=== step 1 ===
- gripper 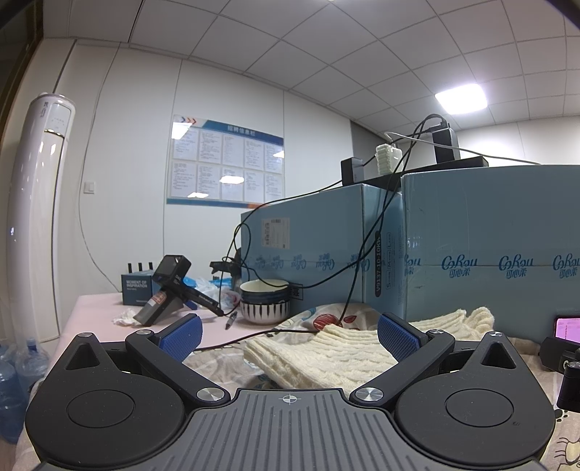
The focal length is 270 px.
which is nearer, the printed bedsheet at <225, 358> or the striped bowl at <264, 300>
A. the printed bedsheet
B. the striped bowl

A

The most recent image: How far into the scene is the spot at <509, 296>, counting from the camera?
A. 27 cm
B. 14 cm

A

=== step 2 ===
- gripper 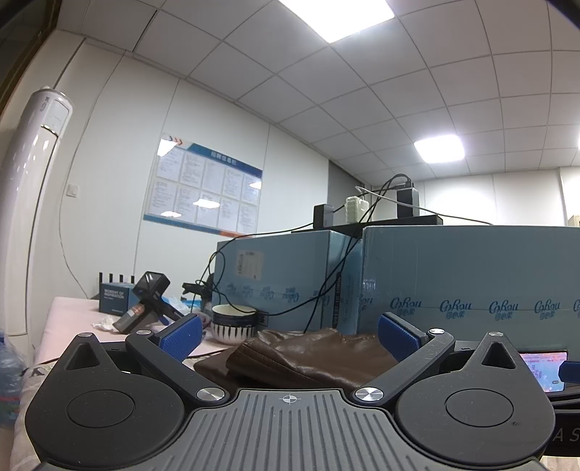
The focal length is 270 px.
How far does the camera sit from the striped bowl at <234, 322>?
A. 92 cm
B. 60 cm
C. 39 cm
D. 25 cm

B

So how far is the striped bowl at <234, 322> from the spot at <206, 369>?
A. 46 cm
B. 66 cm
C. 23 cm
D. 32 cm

D

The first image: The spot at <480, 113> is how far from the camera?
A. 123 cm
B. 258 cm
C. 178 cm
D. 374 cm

B

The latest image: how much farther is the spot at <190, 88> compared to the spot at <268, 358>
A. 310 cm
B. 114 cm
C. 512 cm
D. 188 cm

D

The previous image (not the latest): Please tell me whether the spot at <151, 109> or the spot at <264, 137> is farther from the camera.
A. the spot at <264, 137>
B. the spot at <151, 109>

A

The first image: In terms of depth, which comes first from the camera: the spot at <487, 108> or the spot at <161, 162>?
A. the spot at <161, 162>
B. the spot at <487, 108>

A

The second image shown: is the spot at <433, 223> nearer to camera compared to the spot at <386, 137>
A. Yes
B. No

A

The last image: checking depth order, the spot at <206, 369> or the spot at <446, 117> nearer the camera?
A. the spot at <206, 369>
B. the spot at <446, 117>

A

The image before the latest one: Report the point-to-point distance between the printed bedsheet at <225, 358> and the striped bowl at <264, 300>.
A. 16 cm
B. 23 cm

B

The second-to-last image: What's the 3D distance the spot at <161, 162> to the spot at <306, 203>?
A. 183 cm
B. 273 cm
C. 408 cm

A

